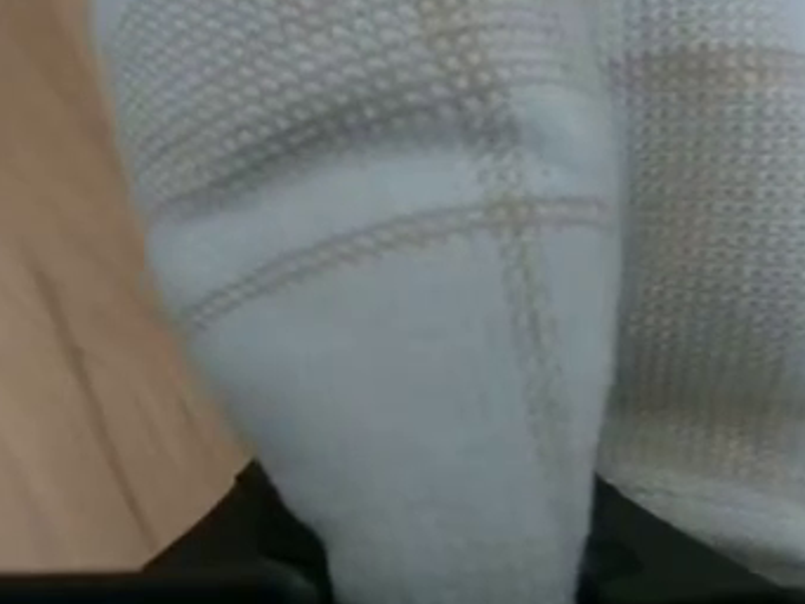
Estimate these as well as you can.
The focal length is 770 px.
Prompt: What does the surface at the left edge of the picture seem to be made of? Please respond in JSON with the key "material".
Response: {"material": "wood"}

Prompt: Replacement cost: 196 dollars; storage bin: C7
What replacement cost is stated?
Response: 196 dollars

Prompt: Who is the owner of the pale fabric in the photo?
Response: The photo does not show who owns the fabric, so I cannot tell.

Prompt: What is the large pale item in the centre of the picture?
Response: It appears to be a piece of pale cloth with stitched lines and a textured section, possibly a towel.

